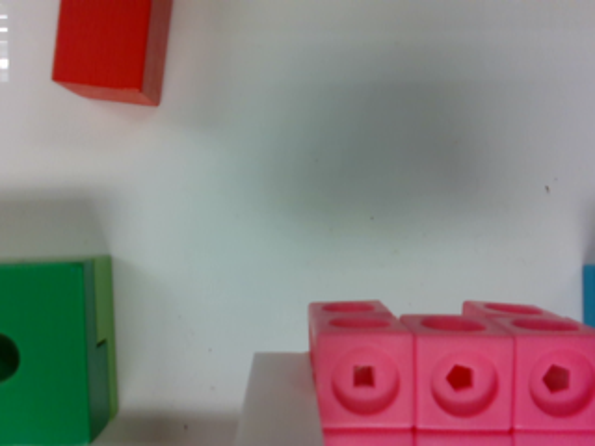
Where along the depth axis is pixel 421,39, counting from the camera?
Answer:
8.3 inches.
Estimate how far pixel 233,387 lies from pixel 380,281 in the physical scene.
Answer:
2.7 inches.
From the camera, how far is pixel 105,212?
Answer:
8.4 inches.
